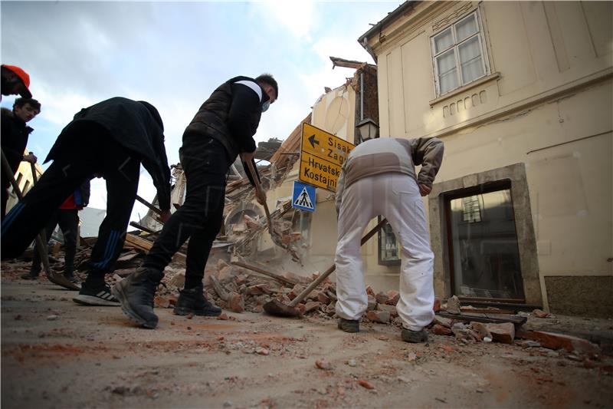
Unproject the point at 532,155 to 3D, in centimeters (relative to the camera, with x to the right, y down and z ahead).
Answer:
(327, -71, 414)

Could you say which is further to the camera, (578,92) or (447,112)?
(447,112)

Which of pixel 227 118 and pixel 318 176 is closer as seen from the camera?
pixel 227 118

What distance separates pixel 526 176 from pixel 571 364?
133 inches

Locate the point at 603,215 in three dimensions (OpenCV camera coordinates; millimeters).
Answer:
(3541, 128, 3414)

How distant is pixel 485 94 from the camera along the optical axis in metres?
4.92

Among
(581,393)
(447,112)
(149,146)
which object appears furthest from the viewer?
(447,112)

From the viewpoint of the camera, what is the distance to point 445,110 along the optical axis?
5398 millimetres

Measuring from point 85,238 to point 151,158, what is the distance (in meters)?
5.64

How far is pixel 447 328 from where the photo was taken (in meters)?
2.27

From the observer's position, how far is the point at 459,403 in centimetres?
103

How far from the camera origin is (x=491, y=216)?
472cm

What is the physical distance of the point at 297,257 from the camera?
7840 millimetres

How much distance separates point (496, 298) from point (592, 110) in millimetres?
2859

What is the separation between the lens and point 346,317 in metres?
2.22

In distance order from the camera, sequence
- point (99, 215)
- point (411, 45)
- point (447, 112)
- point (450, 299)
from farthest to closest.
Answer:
1. point (411, 45)
2. point (447, 112)
3. point (450, 299)
4. point (99, 215)

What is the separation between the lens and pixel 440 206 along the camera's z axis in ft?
16.9

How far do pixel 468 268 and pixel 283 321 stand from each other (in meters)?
3.87

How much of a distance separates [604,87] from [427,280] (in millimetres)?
3955

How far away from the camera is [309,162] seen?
19.0ft

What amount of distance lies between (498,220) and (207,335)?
481 centimetres

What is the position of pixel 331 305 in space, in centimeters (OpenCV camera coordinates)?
(27, 110, 312)

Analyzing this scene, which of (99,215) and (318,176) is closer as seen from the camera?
(99,215)
